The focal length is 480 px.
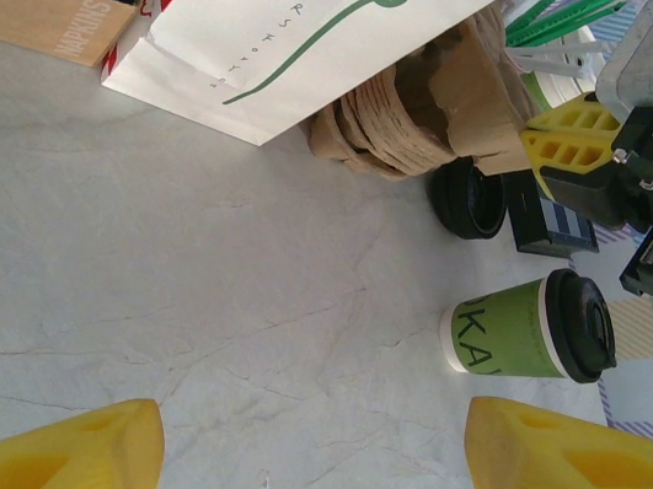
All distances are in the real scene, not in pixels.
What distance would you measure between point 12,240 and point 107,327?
0.059 meters

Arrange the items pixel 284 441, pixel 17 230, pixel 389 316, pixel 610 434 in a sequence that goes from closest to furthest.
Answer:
1. pixel 610 434
2. pixel 17 230
3. pixel 284 441
4. pixel 389 316

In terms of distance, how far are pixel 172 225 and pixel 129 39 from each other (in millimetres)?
100

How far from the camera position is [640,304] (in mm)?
723

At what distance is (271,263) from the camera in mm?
320

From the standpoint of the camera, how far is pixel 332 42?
0.236 meters

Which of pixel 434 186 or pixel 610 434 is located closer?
pixel 610 434

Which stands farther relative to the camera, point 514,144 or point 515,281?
point 515,281

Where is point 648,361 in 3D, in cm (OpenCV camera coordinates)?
(46.6, 17.0, 71.0)

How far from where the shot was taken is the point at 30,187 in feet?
0.736

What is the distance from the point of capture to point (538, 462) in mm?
67

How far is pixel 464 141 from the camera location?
296mm

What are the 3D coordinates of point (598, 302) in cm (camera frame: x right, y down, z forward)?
(21.4, 4.6, 38.7)

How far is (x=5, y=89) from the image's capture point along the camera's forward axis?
0.227m

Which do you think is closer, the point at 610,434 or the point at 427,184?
the point at 610,434

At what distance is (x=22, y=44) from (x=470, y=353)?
383mm

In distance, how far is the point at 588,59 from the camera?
38.1 cm

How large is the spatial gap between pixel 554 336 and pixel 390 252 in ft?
0.461

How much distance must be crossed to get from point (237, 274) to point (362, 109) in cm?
13.4

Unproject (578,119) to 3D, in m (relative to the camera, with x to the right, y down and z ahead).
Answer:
(0.126, -0.062, 0.243)

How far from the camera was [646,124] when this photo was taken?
0.158m

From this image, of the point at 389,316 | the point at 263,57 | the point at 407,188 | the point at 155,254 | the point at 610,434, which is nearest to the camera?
the point at 610,434

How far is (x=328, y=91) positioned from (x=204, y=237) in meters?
0.113
